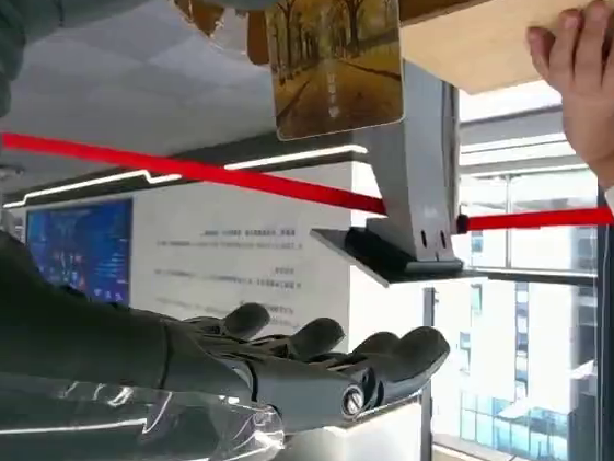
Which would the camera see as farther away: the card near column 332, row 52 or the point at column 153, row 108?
The point at column 153, row 108
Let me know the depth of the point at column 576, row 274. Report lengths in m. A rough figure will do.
3.33 meters
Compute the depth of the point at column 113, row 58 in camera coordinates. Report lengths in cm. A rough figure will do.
244 centimeters
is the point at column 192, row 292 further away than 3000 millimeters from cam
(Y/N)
Y
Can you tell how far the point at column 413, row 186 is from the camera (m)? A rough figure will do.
1.29 meters
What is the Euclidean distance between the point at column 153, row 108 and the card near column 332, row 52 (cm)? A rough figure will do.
333 centimeters
